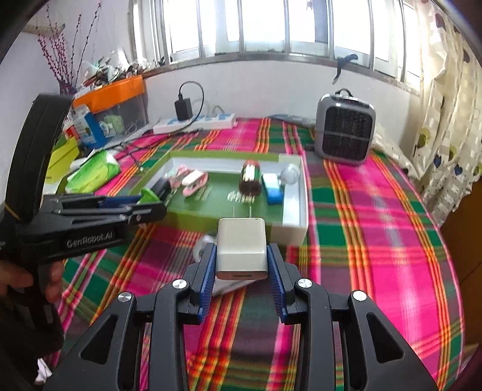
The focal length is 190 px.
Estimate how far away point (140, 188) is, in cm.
25.8
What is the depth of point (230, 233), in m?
0.119
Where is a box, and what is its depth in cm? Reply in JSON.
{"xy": [295, 217], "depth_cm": 23.2}
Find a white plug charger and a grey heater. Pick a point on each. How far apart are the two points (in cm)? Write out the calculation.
White plug charger: pixel (241, 235), depth ≈ 11.9 cm
Grey heater: pixel (346, 132), depth ≈ 27.8 cm
Gap in the image plane ≈ 24.2 cm
Depth gap = 27.8 − 11.9 = 15.9 cm
Total distance = √(gap in the image plane² + depth gap²) = √(24.2² + 15.9²) = 29.0 cm
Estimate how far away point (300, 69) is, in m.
0.431
